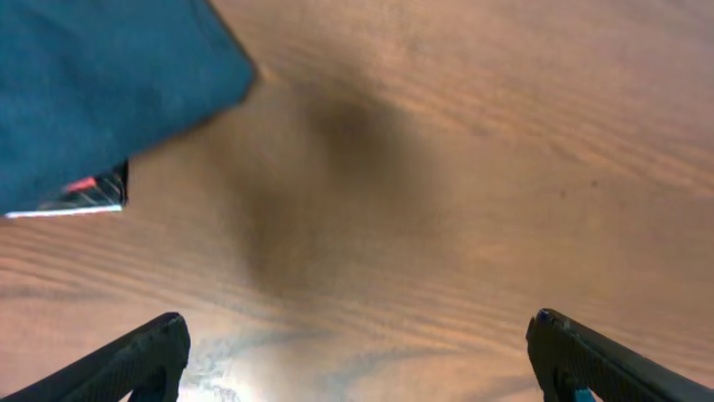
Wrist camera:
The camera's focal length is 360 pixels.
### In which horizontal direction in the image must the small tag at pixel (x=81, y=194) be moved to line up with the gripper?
Right

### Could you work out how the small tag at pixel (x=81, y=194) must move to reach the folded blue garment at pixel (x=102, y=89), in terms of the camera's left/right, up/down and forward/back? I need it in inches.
Right 1.6 inches, up 2.2 inches and back 1.5 inches

